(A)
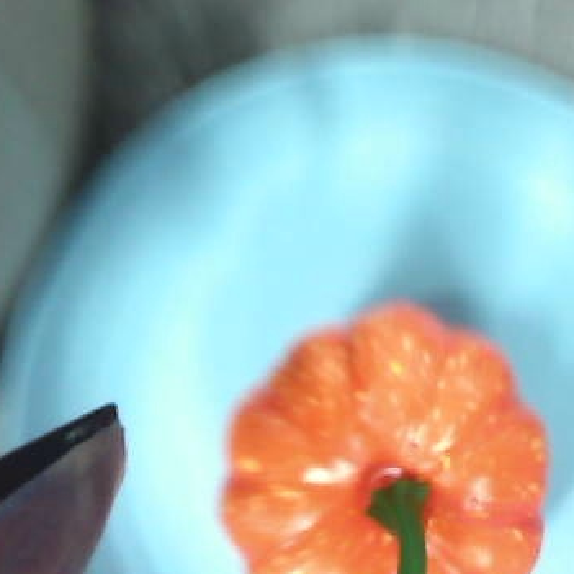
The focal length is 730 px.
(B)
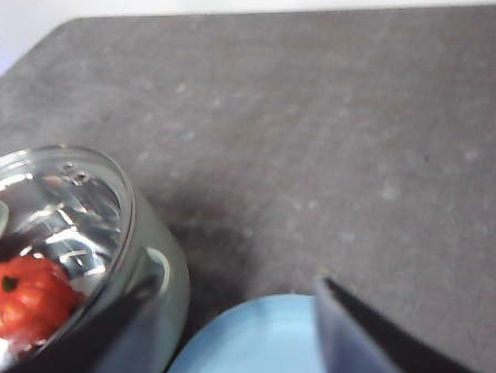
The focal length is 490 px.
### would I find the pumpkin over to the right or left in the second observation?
left

